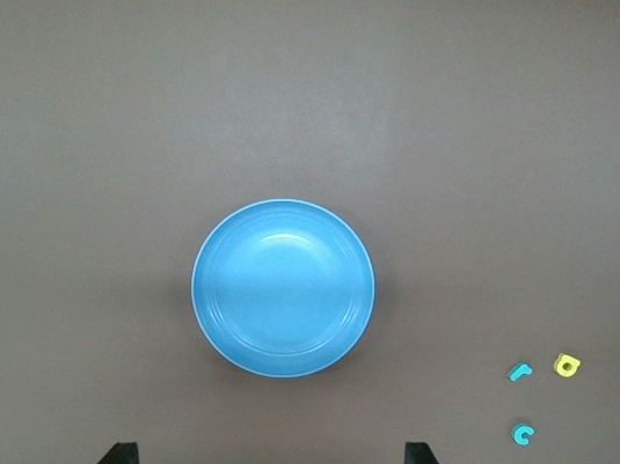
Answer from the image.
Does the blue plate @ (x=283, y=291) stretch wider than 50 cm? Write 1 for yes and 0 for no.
0
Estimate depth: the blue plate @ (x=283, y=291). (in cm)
50.6
